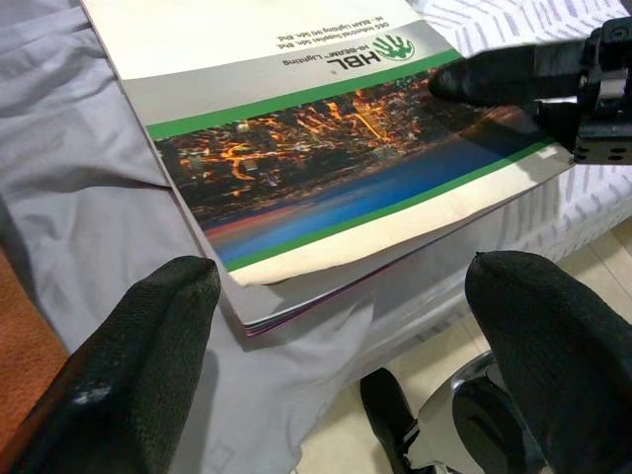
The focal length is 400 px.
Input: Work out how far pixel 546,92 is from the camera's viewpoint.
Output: Roughly 186 millimetres from the viewpoint.
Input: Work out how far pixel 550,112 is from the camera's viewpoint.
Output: Roughly 214 millimetres from the viewpoint.
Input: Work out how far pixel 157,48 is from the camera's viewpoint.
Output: Roughly 206 millimetres from the viewpoint.
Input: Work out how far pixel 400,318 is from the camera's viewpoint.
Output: Roughly 241 millimetres from the viewpoint.
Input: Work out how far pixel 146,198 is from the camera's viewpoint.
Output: Roughly 158 millimetres from the viewpoint.
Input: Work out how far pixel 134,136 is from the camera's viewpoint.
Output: Roughly 172 millimetres from the viewpoint.
